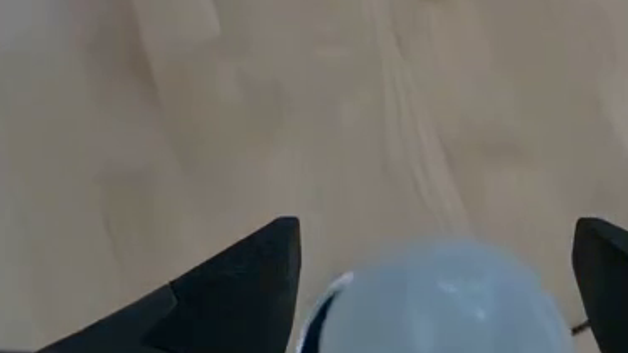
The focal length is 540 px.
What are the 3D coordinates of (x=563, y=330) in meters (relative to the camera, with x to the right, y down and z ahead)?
(0.119, 0.074, 0.249)

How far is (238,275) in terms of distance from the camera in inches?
3.18

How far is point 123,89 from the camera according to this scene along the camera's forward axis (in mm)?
307

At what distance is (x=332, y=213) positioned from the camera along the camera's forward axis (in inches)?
10.86

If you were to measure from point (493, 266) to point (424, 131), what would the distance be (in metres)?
0.076

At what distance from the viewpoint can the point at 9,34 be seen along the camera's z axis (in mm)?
325

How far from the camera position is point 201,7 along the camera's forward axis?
0.308 meters

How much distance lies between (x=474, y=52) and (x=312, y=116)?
9.3 cm

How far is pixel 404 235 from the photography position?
269mm

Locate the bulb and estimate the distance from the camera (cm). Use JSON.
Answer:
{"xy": [441, 330], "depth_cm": 25.6}

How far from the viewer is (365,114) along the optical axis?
0.282 m

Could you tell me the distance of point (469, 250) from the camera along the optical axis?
26.3cm

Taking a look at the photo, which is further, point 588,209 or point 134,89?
point 134,89

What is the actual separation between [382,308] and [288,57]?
5.49 inches

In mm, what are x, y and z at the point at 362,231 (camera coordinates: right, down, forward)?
(25, 27, 272)

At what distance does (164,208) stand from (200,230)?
0.022 metres

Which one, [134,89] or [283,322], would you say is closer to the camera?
[283,322]

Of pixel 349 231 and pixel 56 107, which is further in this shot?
pixel 56 107
